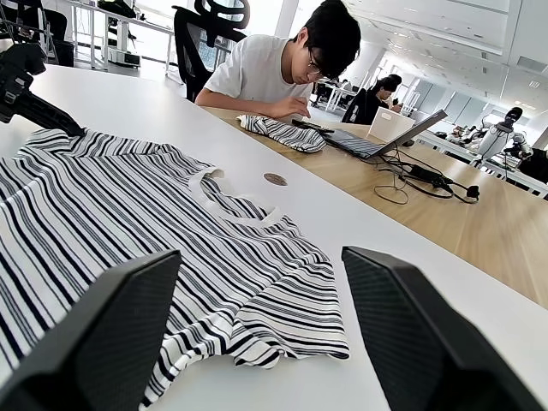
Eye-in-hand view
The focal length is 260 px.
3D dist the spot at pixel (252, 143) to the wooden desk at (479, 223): 54.8 cm.
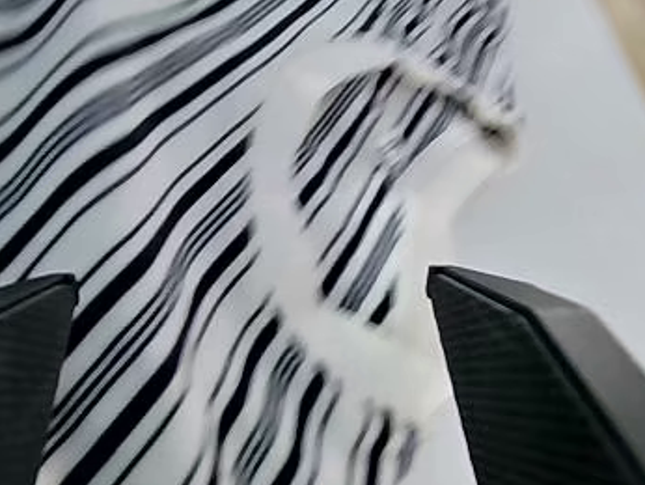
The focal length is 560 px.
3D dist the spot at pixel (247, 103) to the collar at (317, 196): 3.9 cm.
